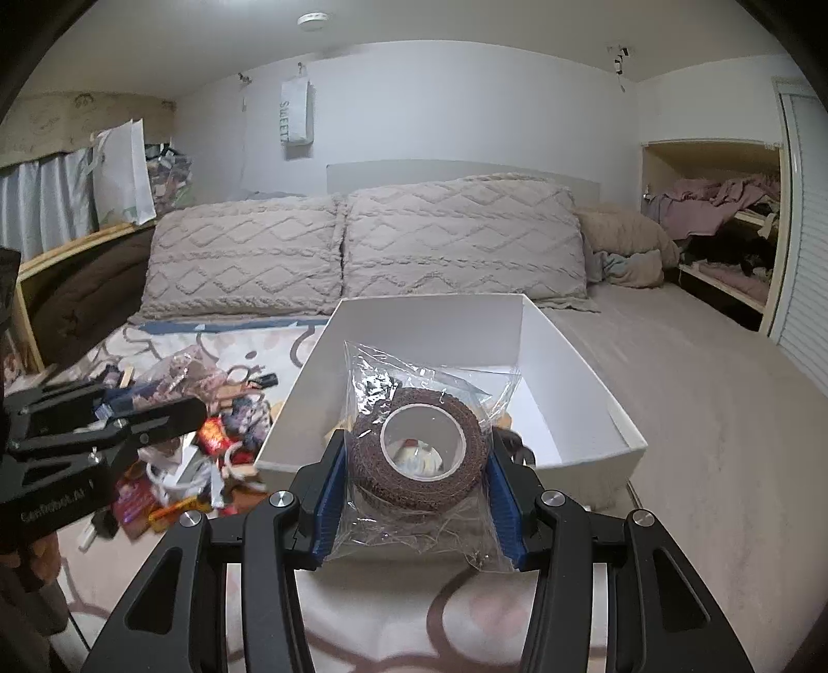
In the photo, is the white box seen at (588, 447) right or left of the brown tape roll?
right

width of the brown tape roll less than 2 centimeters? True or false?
false

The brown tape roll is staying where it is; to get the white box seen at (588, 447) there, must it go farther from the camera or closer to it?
closer

